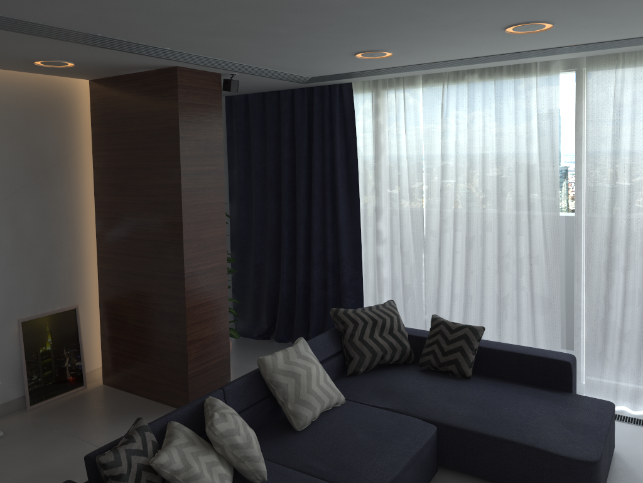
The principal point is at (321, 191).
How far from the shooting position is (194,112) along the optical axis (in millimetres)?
4138

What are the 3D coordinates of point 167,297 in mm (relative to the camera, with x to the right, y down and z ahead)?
(-1165, 799, 4190)

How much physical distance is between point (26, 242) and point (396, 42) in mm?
3148

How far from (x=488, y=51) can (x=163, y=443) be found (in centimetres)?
300

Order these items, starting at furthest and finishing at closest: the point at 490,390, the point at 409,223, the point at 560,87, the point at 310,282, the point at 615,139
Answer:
the point at 310,282 > the point at 409,223 > the point at 560,87 > the point at 615,139 > the point at 490,390

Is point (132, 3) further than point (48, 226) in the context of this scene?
No

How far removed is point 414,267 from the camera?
4.93 m

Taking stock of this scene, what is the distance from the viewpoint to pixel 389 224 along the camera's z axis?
5048mm

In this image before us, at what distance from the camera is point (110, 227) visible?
452 cm

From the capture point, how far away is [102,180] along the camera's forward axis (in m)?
4.54

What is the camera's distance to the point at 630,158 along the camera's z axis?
153 inches

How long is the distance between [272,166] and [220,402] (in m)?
3.04

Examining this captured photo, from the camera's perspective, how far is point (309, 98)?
538cm

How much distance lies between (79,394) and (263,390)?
208cm

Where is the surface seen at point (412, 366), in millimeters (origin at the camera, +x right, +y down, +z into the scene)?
(679, 1295, 4123)

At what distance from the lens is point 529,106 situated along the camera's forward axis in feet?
14.0

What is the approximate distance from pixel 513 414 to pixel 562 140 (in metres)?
2.11

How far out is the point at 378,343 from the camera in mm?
4028

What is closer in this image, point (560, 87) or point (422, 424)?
point (422, 424)

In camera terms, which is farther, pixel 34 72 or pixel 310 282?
pixel 310 282

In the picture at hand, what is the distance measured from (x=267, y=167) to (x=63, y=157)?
1942 millimetres

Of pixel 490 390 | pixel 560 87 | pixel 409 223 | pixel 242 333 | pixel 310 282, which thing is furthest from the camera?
pixel 242 333

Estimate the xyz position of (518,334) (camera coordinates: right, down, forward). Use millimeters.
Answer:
(1579, 1141, 4435)
